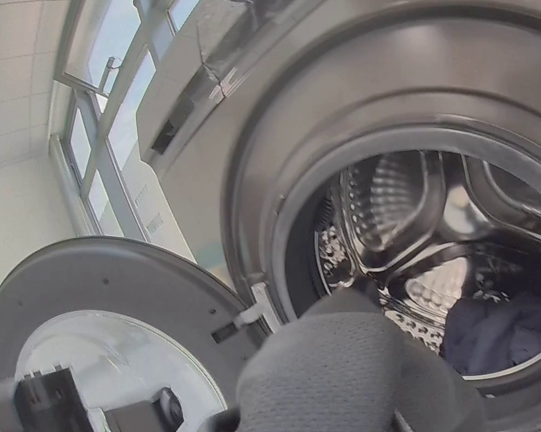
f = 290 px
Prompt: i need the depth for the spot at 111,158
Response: about 102.3 in

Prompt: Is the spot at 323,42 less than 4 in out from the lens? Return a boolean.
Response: false

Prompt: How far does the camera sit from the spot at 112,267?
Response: about 12.3 in

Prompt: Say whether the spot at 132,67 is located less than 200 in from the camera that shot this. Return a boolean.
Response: true

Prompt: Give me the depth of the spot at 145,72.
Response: about 71.4 in

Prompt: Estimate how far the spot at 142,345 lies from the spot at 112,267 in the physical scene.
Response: about 3.6 in

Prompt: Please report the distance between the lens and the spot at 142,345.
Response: about 12.0 in

